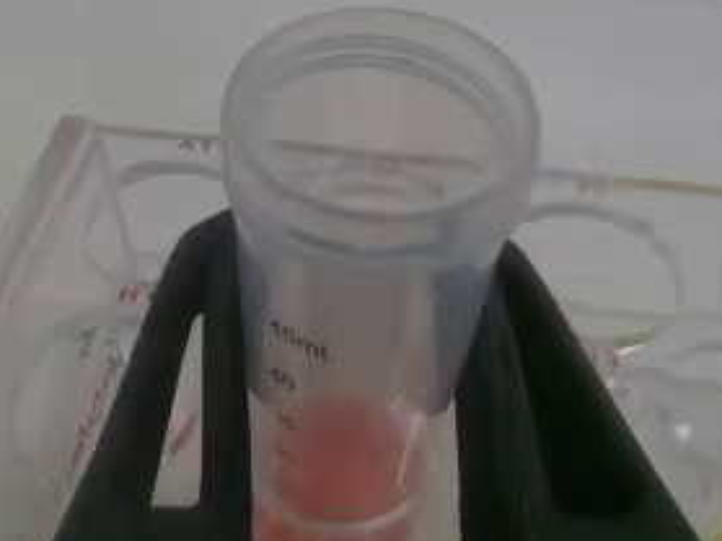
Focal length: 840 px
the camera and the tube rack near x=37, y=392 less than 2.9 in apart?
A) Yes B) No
B
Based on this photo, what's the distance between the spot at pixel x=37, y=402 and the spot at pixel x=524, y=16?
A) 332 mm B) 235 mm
B
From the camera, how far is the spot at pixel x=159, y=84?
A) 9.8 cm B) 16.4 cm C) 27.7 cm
C
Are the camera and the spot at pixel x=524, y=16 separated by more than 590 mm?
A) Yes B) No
B
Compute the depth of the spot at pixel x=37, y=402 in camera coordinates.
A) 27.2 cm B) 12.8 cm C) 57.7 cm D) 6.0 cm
B
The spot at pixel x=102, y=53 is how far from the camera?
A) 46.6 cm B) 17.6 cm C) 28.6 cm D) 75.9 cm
C
